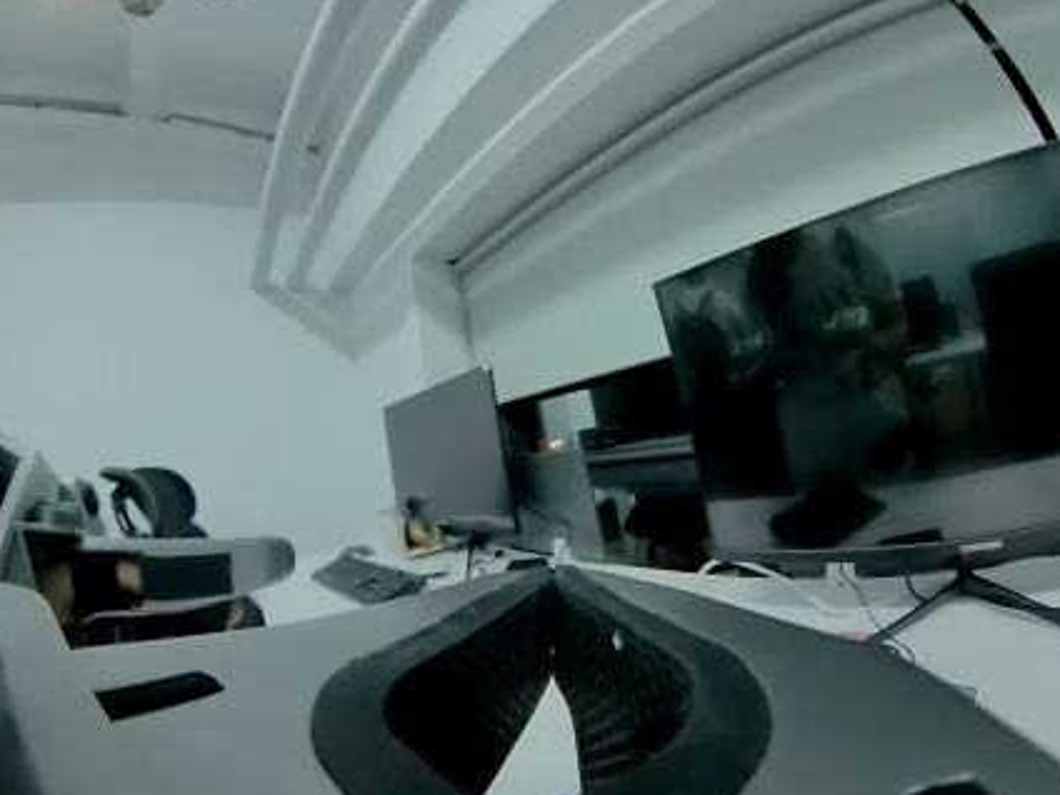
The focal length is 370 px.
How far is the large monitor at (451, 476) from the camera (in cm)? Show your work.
Real size ≈ 35.5 cm
Edge pixels: (435, 388), (461, 529)
Size in the image = √((461 - 435)² + (529 - 388)²) = 143 px
Distance = focal length · real size / size in the image = 370 · 35.5 / 143 = 91.9 cm
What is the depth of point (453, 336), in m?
1.423
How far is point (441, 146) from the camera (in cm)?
105.3
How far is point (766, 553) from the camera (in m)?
0.388
